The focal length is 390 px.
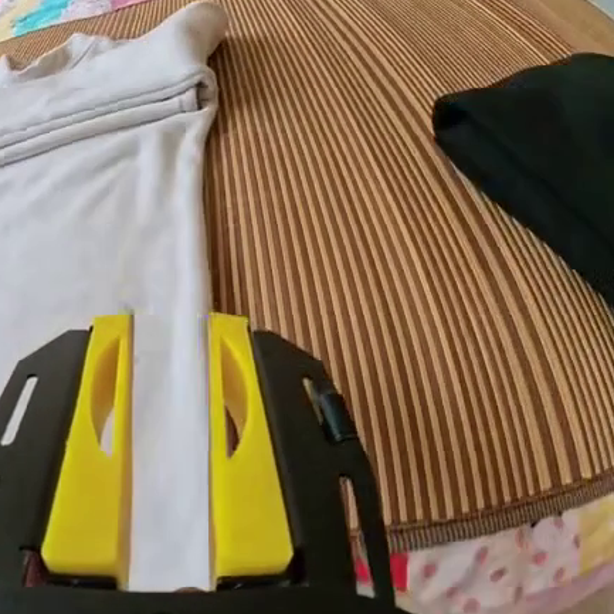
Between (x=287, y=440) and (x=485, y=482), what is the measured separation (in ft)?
0.568

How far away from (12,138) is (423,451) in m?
0.453

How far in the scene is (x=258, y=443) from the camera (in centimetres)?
8.0

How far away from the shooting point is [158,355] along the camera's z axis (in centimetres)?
21.7

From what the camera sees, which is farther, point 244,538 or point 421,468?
point 421,468

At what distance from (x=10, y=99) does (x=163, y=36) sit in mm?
200

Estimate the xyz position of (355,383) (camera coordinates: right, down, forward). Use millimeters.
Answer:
(28, 42, 228)

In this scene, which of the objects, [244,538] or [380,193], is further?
[380,193]

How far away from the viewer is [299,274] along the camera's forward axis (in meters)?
0.266

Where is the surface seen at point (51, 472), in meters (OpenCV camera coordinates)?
(-0.046, 0.032, 0.059)

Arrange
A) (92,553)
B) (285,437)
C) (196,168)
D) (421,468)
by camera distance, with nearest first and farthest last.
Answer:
(92,553)
(285,437)
(421,468)
(196,168)

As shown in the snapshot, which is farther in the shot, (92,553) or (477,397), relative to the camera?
(477,397)

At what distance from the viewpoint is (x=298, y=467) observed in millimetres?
77

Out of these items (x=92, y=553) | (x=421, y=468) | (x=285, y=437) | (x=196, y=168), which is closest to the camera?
(x=92, y=553)

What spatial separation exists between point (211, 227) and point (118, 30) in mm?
495

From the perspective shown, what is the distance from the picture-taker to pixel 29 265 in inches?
9.65

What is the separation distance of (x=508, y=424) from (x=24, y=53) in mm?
833

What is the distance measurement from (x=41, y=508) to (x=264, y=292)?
20.7cm

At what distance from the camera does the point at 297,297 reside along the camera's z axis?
0.254m

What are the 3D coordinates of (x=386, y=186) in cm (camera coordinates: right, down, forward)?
(6.5, -9.2, 31.1)

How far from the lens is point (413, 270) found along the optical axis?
0.272 m

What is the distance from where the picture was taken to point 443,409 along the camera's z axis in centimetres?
22.4

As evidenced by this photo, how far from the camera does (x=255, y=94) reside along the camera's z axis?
0.383 m
